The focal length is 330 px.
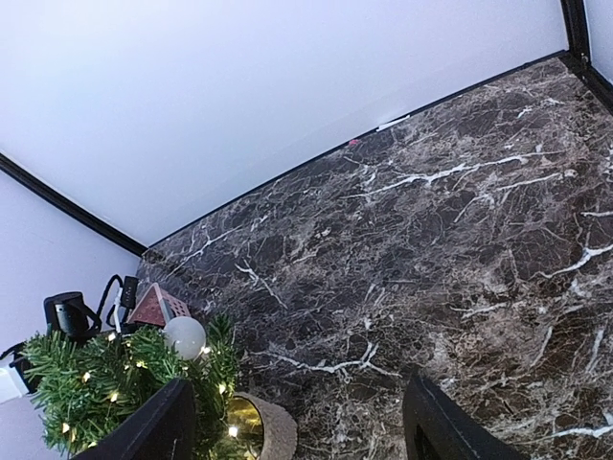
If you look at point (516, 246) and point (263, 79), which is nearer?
point (516, 246)

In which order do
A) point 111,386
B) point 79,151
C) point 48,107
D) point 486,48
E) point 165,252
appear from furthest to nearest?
point 165,252, point 79,151, point 48,107, point 486,48, point 111,386

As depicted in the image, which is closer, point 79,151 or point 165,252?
point 79,151

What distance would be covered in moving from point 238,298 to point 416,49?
1.626 feet

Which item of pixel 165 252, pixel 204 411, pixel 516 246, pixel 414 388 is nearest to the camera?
pixel 414 388

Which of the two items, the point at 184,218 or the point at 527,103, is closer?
the point at 527,103

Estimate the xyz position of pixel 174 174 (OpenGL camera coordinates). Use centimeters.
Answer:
(-27.6, 12.5, -69.4)

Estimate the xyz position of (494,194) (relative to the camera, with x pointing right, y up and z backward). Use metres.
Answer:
(0.235, 0.044, -0.342)

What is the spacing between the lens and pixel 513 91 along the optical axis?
0.386 m

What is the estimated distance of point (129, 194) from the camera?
75.7 centimetres

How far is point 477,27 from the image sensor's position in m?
0.383

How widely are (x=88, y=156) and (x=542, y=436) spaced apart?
91.6 cm

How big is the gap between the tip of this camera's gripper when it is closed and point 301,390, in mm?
316

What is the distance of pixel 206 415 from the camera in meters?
0.249

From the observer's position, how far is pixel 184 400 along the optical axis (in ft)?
0.293

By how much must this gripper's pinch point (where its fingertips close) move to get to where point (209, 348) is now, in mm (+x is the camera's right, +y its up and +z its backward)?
(-91, -69, -220)

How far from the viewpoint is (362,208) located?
18.43 inches

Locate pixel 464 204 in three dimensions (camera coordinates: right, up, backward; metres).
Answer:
(0.203, 0.032, -0.364)

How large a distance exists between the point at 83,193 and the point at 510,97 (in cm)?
97.8

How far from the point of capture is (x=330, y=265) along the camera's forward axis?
450 mm

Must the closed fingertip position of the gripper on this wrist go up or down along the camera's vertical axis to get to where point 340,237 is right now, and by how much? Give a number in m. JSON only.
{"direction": "up", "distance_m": 0.043}

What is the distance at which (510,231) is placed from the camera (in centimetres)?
31.0

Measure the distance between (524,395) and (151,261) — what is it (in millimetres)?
871

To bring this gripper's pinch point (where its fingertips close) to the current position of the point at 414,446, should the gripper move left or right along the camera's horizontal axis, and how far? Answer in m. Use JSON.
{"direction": "right", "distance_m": 0.037}

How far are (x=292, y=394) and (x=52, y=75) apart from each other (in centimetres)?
70.7

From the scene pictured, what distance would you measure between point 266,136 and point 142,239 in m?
0.563

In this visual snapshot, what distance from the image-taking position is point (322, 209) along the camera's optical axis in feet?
1.706
